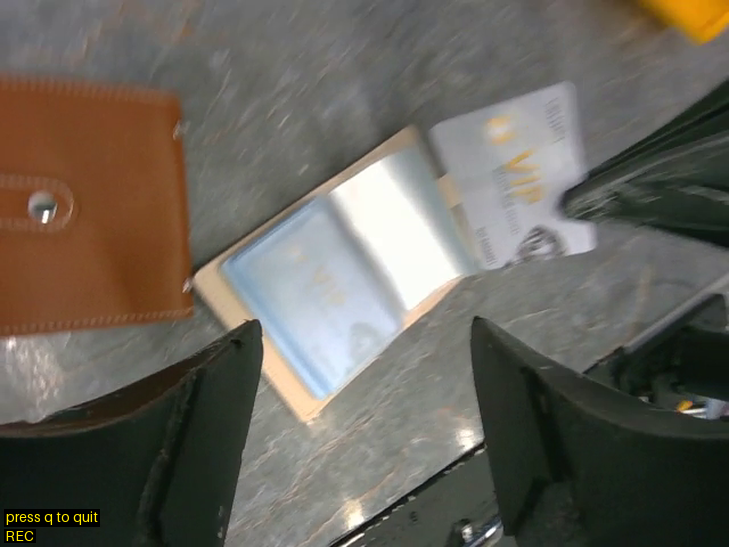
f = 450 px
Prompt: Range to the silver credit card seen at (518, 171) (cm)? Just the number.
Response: 19.1

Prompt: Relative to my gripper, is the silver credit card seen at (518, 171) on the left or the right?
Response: right

